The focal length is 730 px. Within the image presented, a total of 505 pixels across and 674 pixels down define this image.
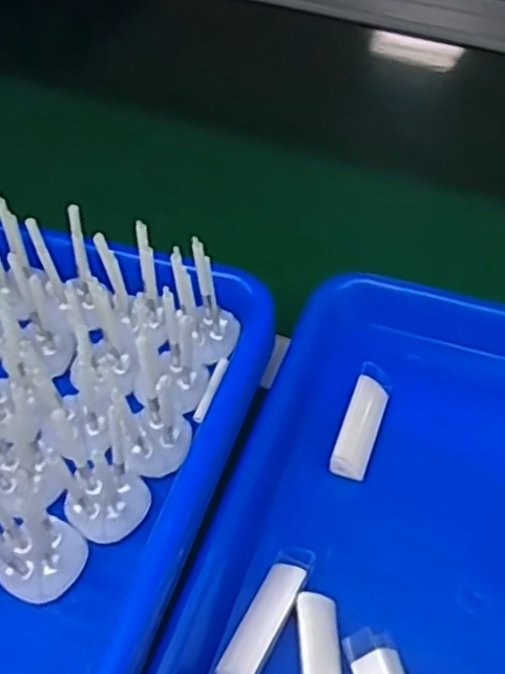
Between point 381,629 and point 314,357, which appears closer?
point 381,629

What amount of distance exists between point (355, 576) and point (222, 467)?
83 millimetres

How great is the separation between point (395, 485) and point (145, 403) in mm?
136

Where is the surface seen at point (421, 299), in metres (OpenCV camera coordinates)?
(0.101, -0.021, 0.430)

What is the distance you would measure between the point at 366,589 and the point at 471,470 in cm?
9.4

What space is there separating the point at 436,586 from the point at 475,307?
169 millimetres

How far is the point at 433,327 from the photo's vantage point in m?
0.429

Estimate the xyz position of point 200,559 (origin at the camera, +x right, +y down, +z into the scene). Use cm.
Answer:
(-2.3, 10.0, 32.3)

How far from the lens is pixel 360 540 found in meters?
0.355

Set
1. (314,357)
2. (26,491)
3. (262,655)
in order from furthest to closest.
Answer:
(314,357), (26,491), (262,655)

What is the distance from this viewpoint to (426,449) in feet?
1.287

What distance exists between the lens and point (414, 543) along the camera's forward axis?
35.5cm

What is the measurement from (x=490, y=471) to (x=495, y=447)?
1.6cm

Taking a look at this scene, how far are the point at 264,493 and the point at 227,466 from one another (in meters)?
0.023

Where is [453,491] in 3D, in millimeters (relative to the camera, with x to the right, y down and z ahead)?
(107, 83, 377)

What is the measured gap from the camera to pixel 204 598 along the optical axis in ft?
1.033

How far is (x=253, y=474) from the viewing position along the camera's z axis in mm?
351

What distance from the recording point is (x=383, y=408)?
0.394 m

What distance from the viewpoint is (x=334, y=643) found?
0.312 m

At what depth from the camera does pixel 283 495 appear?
36.7 cm

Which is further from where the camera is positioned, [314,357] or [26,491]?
[314,357]

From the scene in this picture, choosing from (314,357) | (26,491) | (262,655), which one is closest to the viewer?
(262,655)

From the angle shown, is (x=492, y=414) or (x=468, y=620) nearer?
(x=468, y=620)
